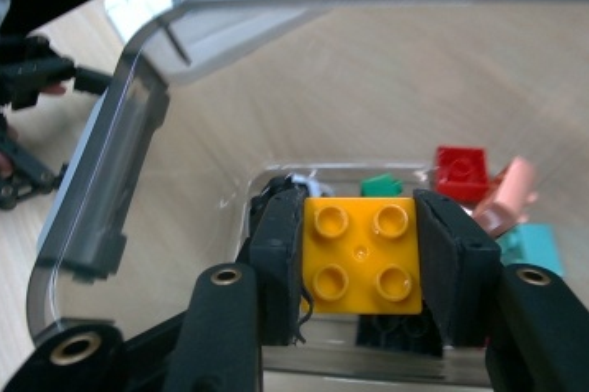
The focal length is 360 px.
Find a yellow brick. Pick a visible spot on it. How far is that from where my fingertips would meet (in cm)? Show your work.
Where the fingertips would meet: pixel (356, 215), depth: about 11.2 cm
Yellow brick: pixel (359, 231), depth: about 9.7 cm
Forward = object depth - fingertip depth = 9.7 - 11.2 = -1.5 cm
Right of the fingertips: about 0.0 cm
Down from the fingertips: about 0.4 cm
Straight-line distance = sqrt(forward^2 + right^2 + down^2) = sqrt((-1.5)^2 + 0.0^2 + 0.4^2) = 1.6 cm
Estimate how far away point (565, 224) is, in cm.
24.0
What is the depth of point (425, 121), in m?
0.28
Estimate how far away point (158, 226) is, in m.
0.26
